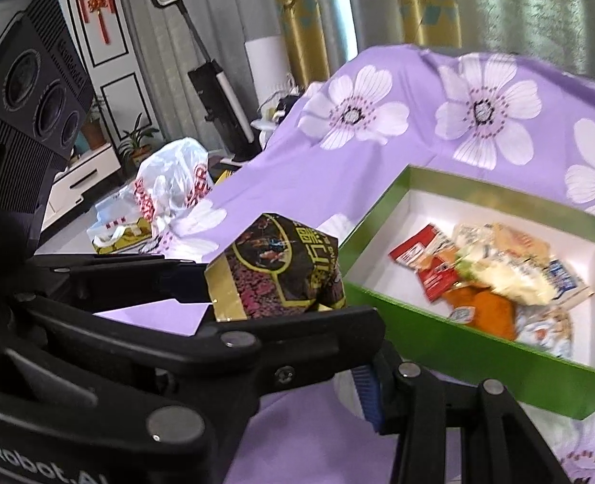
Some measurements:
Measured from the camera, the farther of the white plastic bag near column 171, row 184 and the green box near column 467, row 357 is the white plastic bag.
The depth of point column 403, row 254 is 29.2 cm.
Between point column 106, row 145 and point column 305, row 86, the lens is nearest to point column 305, row 86.
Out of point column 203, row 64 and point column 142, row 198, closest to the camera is point column 142, row 198.
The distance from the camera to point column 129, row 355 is 4.3 cm.
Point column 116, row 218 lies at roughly 78.0 cm from the camera.
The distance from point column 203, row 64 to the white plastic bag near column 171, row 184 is 70.0 cm.
